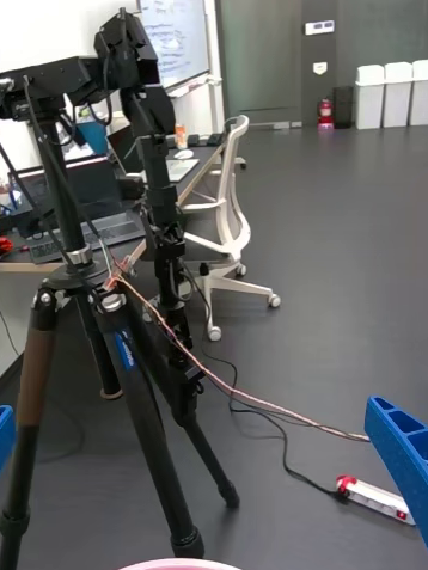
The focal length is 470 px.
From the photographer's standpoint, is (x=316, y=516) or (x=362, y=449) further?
(x=362, y=449)

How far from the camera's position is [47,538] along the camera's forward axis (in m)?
1.380

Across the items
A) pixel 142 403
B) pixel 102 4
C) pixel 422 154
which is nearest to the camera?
pixel 142 403

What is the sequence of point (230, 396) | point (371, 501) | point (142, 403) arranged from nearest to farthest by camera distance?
point (142, 403) < point (371, 501) < point (230, 396)

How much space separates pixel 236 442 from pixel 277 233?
183.7cm

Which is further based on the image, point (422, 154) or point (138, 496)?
point (422, 154)

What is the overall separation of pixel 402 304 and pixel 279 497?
127.3 cm

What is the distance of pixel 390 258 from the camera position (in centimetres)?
277.6

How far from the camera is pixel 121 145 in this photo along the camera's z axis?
222.9cm

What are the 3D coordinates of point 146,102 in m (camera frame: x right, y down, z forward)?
(-0.082, -0.221, 0.561)

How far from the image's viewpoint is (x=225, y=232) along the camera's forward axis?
2087mm

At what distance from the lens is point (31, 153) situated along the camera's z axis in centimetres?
207.9

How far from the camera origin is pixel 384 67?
5.639 metres

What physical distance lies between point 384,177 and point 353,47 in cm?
260.2

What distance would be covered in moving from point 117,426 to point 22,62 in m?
1.641

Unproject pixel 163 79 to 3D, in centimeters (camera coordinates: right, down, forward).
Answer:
(-34.0, -137.6, 311.0)

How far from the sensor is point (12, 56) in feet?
6.499

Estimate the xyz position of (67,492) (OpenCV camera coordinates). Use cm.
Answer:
(-48.3, 68.8, 152.3)

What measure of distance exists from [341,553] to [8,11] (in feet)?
7.751

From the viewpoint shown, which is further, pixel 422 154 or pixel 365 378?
pixel 422 154

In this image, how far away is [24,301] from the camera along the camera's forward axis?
2.080m

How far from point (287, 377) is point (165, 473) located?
124.7 centimetres

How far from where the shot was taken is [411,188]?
3.815 m
